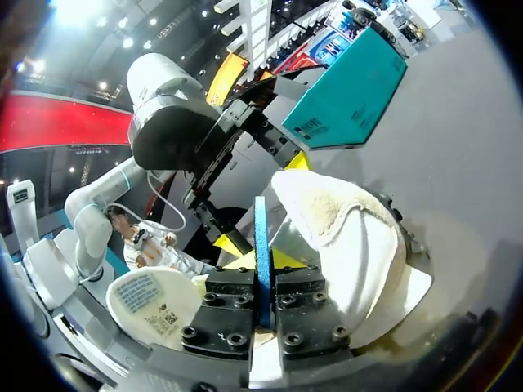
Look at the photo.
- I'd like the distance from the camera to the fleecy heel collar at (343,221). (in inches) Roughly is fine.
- 3 in.
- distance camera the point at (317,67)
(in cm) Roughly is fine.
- 231 cm.
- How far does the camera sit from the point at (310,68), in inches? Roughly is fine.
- 91 in.
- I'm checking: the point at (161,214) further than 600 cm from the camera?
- Nope.
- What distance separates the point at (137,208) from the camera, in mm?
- 3813 mm.
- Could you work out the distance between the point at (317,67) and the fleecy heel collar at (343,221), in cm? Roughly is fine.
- 316 cm.
